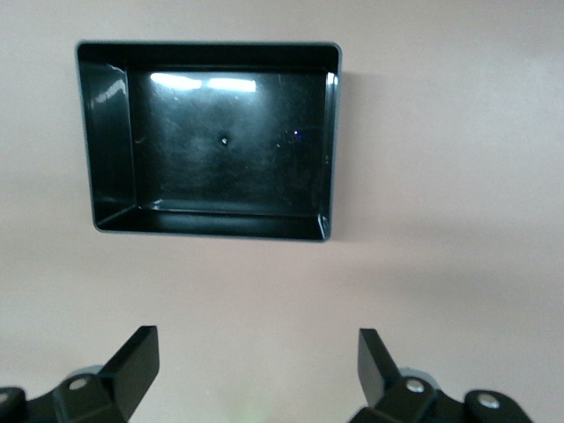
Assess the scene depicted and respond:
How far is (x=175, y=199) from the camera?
54.6cm

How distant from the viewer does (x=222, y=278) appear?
0.570m

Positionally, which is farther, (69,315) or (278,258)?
(69,315)

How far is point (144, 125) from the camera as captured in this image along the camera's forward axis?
0.524 metres

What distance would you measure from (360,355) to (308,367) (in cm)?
50.0

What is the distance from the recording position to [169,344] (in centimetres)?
60.4

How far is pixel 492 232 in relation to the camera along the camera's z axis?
522 mm

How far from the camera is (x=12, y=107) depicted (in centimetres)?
53.2

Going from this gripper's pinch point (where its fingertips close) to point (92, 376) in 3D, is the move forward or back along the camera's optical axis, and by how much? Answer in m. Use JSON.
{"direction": "back", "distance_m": 0.053}

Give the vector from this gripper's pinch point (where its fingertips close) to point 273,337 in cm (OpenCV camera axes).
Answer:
(-0.8, 15.6, 42.4)

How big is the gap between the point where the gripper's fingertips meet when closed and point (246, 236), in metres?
0.303

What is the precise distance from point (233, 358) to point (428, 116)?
0.510 metres

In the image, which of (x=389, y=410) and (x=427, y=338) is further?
(x=427, y=338)

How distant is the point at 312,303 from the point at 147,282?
0.283 metres

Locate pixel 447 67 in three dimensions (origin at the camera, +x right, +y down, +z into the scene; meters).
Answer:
(0.229, -0.205, 0.476)

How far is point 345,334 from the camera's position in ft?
1.893

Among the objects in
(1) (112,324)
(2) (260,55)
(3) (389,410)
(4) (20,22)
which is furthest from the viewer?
(1) (112,324)

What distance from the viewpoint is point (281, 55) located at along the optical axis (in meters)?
0.428

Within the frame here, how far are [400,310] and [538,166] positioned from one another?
29.9 cm

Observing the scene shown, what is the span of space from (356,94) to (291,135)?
0.363 ft

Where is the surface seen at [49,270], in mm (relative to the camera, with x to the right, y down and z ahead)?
(-409, 100, 589)

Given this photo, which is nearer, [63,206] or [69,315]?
[63,206]

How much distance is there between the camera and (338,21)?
0.473 metres

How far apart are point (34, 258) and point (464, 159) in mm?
723

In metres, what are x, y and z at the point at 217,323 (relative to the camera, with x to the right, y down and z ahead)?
(-0.116, 0.192, 0.589)

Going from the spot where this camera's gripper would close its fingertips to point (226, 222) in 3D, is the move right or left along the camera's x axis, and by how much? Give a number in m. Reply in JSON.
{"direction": "left", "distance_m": 0.077}

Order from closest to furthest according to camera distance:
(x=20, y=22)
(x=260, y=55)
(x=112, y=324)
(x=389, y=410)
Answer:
(x=389, y=410) < (x=260, y=55) < (x=20, y=22) < (x=112, y=324)
